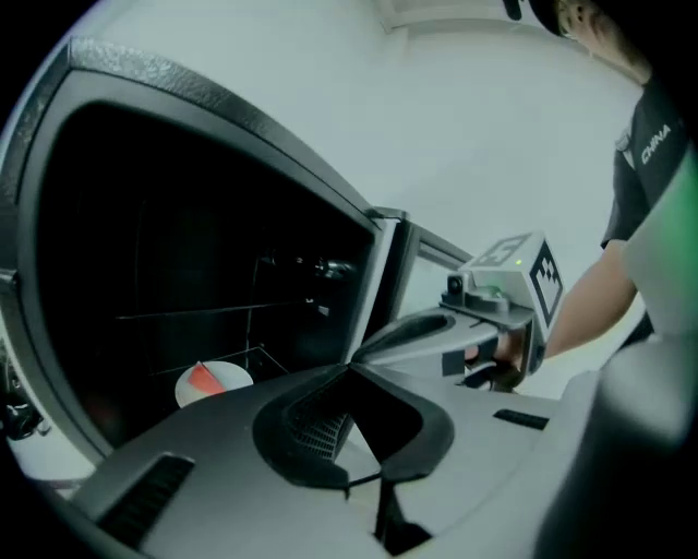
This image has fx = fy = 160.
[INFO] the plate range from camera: 11.0 in
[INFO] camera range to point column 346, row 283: 11.2 in
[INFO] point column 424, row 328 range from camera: 5.9 in
